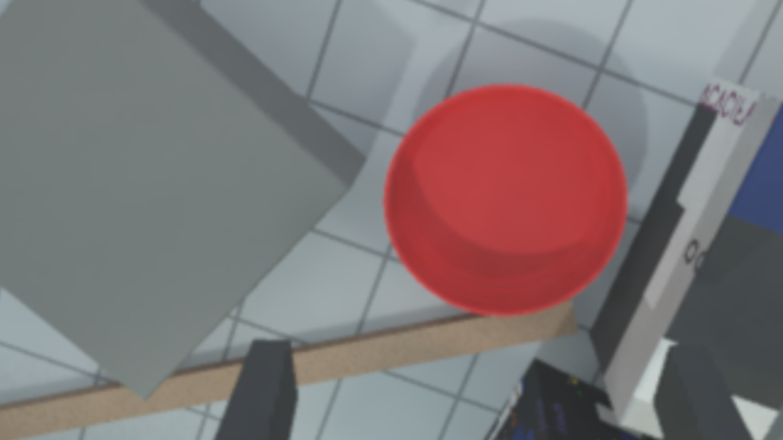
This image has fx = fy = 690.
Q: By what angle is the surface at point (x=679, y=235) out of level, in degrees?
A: 90
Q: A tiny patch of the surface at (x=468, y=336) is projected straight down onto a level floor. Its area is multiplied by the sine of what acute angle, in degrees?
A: 89
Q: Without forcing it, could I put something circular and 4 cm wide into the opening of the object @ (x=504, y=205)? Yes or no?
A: Yes.
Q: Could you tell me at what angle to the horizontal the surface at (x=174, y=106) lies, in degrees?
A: 0
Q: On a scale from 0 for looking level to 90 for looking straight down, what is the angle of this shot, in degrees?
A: 69
